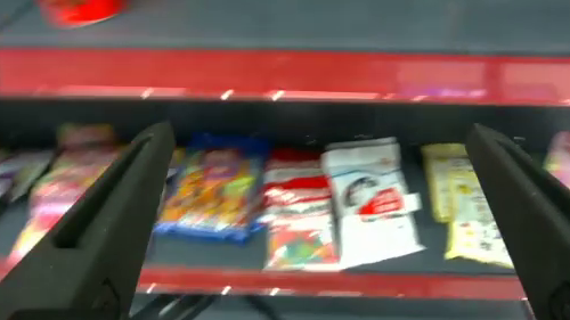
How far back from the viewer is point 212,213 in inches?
25.74

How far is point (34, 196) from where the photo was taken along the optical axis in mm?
697

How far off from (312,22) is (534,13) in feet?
0.71

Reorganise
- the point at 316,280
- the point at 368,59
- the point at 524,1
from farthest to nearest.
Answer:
the point at 316,280
the point at 524,1
the point at 368,59

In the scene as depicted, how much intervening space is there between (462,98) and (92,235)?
1.016 feet

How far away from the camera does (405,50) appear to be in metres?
0.31

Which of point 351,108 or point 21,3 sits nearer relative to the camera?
point 21,3

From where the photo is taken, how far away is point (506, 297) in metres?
0.61

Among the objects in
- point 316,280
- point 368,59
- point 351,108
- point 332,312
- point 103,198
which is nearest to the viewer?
point 103,198

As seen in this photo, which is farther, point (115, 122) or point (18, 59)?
point (115, 122)

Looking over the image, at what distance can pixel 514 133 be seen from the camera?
74.7cm

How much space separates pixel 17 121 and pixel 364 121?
0.74 m

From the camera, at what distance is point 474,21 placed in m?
0.34

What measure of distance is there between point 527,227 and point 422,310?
0.97 m

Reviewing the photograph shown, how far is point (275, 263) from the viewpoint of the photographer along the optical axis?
61.7 centimetres

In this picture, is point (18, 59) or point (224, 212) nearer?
point (18, 59)

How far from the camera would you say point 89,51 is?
326 millimetres

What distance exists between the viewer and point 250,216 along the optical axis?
65.8cm

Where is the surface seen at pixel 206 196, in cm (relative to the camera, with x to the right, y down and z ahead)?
(-14.0, 6.6, 68.0)

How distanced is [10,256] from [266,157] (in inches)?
18.93

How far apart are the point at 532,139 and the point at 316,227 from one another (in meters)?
0.50

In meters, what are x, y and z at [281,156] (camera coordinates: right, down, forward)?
(-0.008, -0.006, 0.765)

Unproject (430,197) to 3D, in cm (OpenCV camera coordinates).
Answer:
(27.4, 7.1, 70.0)
